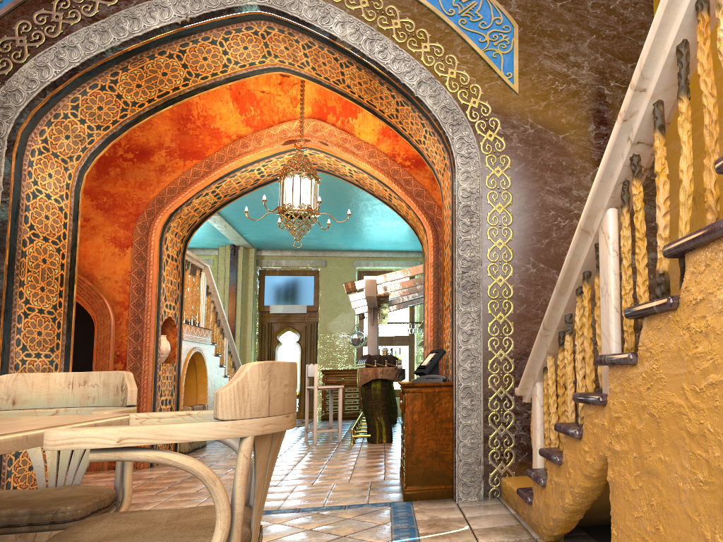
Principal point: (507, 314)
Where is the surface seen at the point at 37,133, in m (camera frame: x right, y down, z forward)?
(-4.01, -1.53, 5.10)

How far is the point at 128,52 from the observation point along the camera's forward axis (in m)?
5.16

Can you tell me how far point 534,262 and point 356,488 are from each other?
111 inches

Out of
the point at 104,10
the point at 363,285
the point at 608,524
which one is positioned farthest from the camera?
the point at 363,285

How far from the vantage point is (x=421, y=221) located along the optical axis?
881 centimetres

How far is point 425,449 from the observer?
5.37 m

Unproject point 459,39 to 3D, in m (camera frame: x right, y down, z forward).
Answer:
(-0.49, -2.61, 5.71)

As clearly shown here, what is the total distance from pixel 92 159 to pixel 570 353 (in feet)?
17.6

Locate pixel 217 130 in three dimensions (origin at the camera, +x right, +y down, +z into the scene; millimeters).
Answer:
(-3995, -2502, 8212)

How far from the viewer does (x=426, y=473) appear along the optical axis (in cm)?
535

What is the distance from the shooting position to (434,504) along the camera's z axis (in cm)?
513

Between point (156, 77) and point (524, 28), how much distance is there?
3.51 m

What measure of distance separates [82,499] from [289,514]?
8.92 ft

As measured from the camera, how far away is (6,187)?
483 cm

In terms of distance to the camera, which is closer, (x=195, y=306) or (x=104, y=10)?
(x=104, y=10)

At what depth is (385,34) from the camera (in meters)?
5.57

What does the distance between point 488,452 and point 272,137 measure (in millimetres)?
5623

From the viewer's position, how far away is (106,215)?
25.9 feet

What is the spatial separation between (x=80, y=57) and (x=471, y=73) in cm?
326

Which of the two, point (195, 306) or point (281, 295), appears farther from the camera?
point (281, 295)

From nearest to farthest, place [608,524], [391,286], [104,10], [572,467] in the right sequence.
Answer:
[572,467], [608,524], [104,10], [391,286]

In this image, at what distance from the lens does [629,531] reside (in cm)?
257

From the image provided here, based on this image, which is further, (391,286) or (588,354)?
(391,286)
